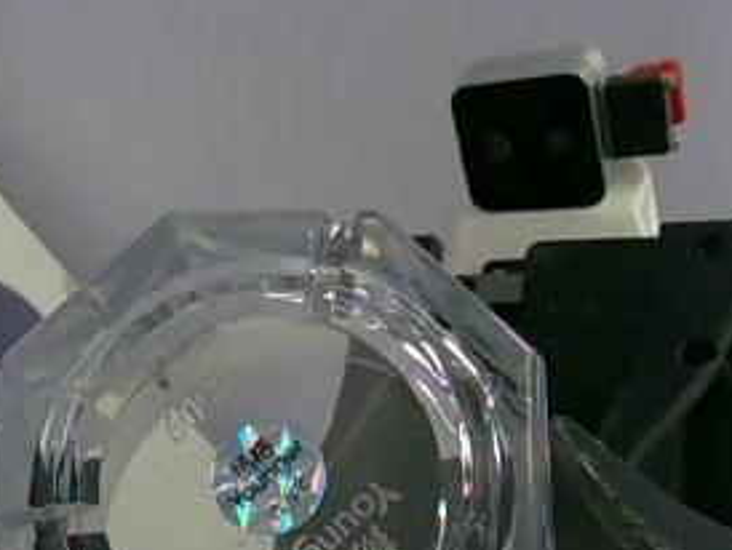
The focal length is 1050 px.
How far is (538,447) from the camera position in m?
0.12

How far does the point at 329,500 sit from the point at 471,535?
0.055 feet

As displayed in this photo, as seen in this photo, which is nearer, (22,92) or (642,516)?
(642,516)

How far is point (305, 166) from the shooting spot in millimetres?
836

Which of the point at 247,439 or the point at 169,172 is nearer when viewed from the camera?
the point at 247,439

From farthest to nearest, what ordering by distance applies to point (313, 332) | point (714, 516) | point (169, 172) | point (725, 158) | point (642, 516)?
point (169, 172)
point (725, 158)
point (714, 516)
point (313, 332)
point (642, 516)

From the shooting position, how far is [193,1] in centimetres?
85.0

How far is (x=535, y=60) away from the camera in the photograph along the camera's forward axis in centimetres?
30.1

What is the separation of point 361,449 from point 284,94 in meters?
0.73

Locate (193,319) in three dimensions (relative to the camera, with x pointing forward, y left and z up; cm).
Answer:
(12.4, 2.1, -0.5)

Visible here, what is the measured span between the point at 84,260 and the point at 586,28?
46.0cm

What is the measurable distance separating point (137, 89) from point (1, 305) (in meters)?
0.34

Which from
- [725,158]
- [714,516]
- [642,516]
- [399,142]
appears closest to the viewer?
[642,516]

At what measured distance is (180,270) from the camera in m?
0.13

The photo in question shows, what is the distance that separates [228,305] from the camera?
0.12 m

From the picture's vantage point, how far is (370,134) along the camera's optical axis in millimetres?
818

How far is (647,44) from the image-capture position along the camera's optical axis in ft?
2.46

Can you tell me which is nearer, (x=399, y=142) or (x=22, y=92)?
(x=399, y=142)

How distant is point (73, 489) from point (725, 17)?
27.80 inches

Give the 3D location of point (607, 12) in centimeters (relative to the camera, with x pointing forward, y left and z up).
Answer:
(75.5, -17.2, 18.7)

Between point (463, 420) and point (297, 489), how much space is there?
0.02 metres

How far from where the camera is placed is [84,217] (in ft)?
2.96

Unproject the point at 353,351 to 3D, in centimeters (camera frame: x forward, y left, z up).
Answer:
(12.4, 0.2, -0.9)
